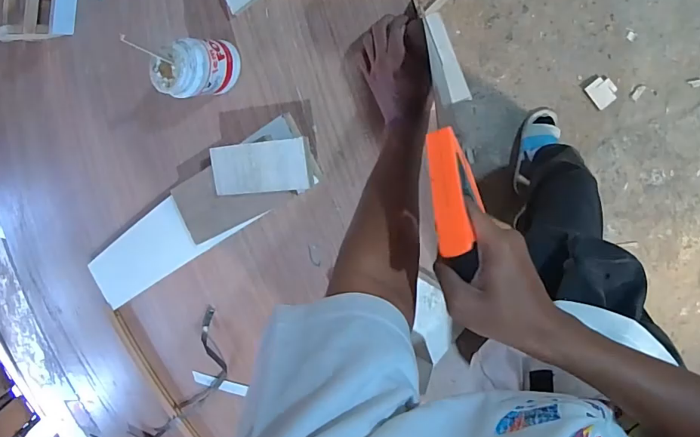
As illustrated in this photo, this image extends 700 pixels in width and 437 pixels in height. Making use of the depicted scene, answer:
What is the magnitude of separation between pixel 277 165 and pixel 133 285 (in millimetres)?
447

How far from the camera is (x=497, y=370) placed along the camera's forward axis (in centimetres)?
47.0

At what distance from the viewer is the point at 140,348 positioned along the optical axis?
910 millimetres

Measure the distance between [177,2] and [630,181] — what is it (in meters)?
1.259

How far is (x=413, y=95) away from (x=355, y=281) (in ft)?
0.854

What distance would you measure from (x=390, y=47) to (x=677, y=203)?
1.160m

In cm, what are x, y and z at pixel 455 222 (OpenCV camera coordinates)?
(7.4, 0.3, 32.4)

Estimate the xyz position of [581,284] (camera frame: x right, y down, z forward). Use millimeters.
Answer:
(250, 78, 465)

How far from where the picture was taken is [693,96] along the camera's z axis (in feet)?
3.454

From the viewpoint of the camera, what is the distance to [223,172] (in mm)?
654

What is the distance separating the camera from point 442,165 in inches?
13.96

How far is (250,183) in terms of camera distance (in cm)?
64.3

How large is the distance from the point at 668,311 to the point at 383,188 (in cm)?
134.7

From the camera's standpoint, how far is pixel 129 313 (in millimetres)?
894

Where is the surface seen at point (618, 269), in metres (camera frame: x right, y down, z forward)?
(0.314, 0.068, 0.485)

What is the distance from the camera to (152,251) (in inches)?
30.91

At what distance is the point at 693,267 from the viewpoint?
1.206 m
